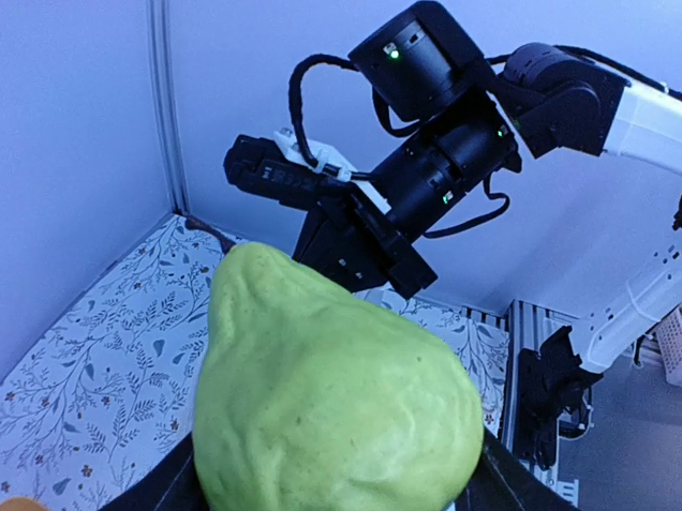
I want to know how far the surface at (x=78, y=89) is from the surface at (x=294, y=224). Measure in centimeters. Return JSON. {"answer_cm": 46.6}
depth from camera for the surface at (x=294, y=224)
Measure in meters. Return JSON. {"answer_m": 0.710}
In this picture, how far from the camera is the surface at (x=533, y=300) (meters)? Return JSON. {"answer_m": 0.632}
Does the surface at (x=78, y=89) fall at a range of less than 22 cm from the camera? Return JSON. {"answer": false}
